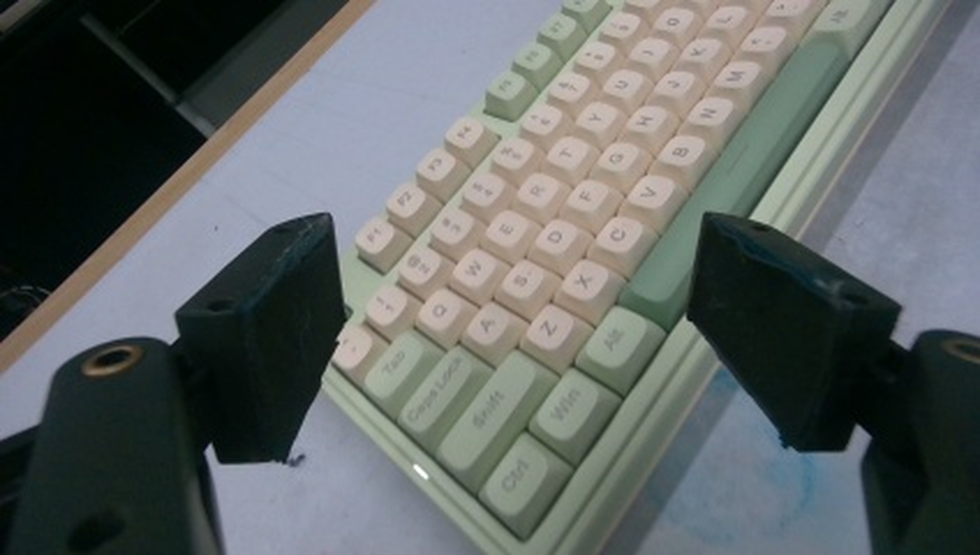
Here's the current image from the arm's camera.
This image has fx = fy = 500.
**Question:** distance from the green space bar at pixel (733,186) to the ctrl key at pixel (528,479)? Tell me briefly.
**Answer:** It comes to 10.7 cm.

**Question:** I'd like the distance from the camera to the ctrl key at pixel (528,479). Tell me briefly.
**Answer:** Approximately 13.2 cm.

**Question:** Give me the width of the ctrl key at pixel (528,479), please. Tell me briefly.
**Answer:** Around 1.7 cm, I'd say.

